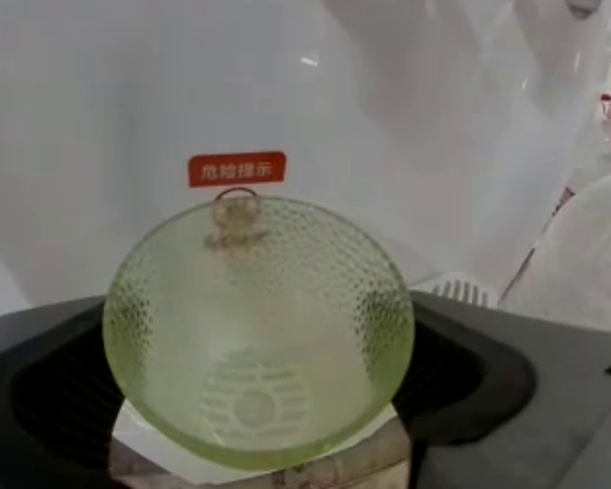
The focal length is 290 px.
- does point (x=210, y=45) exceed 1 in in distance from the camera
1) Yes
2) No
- 1
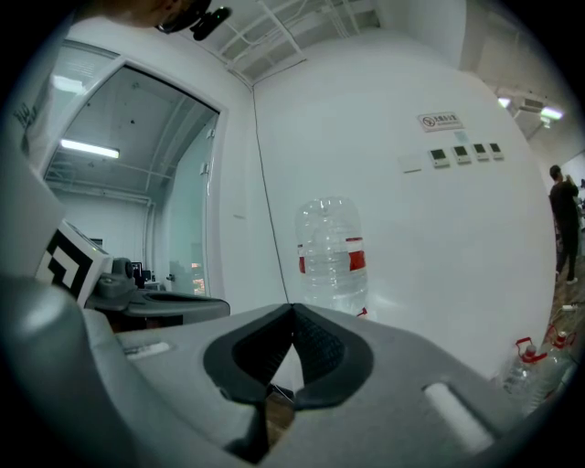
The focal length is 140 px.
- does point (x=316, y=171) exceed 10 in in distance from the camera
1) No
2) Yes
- 2
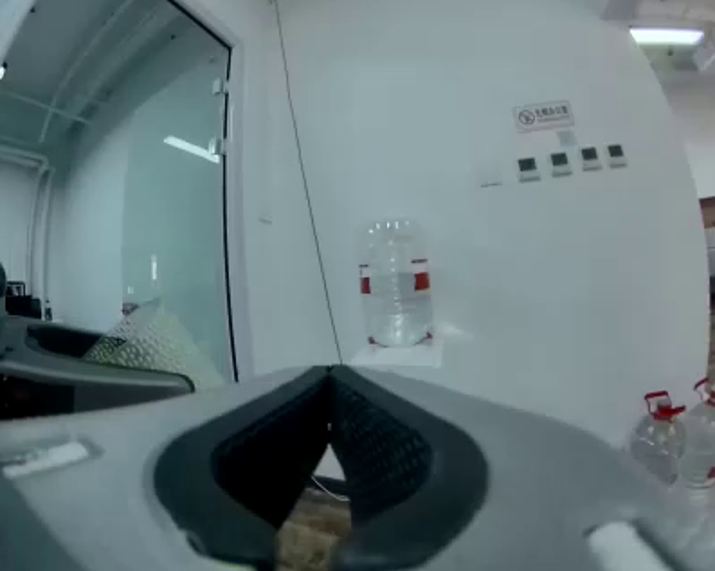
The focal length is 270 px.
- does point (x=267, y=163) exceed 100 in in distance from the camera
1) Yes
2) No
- 2
